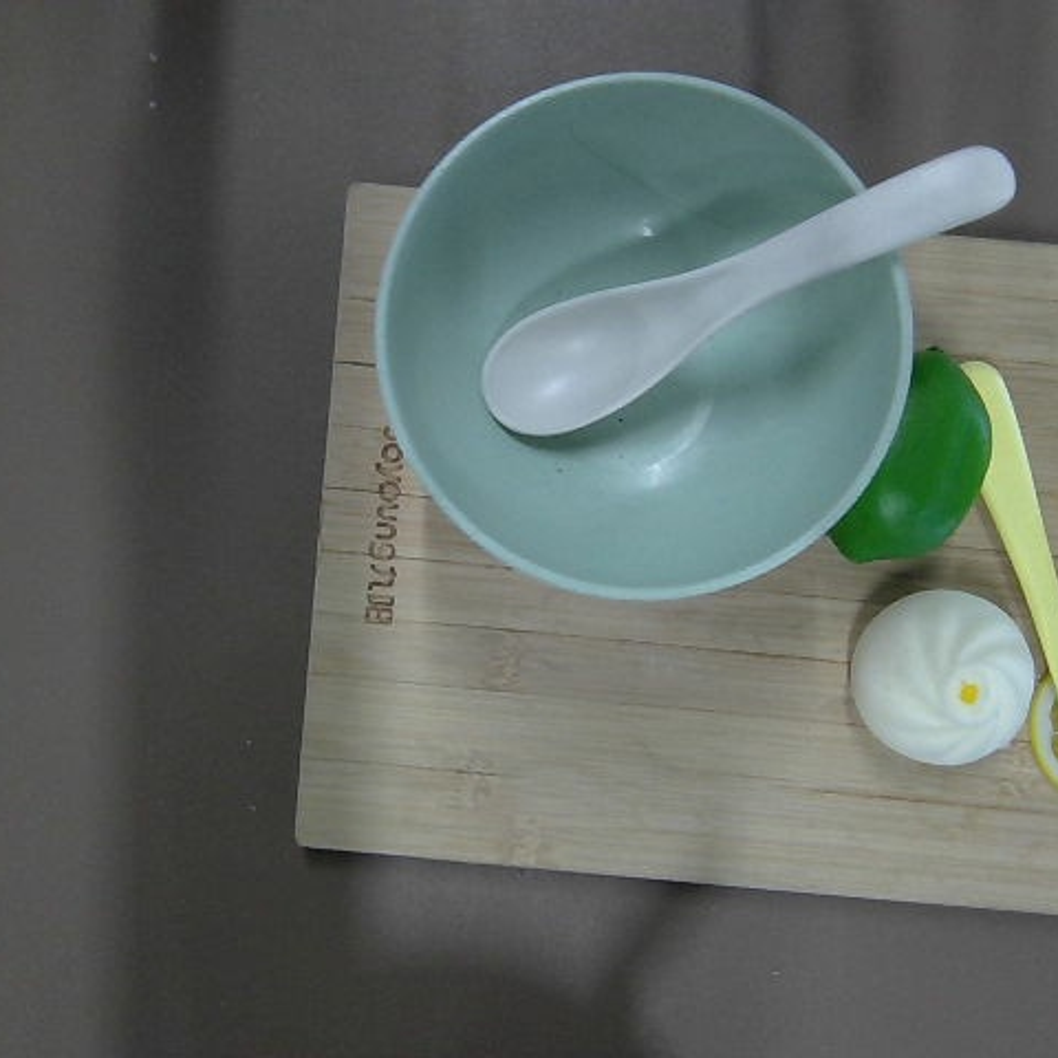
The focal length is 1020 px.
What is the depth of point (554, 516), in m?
0.29
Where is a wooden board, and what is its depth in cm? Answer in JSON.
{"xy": [497, 717], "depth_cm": 36.5}
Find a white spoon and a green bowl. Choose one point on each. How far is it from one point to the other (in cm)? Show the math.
White spoon: pixel (574, 362), depth ≈ 29.7 cm
Green bowl: pixel (622, 177), depth ≈ 29.1 cm
Difference in the image plane ≈ 5.4 cm
Depth difference = 29.7 - 29.1 = 0.6 cm
Distance = sqrt(difference in the image plane^2 + depth difference^2) = sqrt(5.4^2 + 0.6^2) = 5.4 cm
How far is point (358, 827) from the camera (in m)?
0.37
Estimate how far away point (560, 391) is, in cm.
29.7
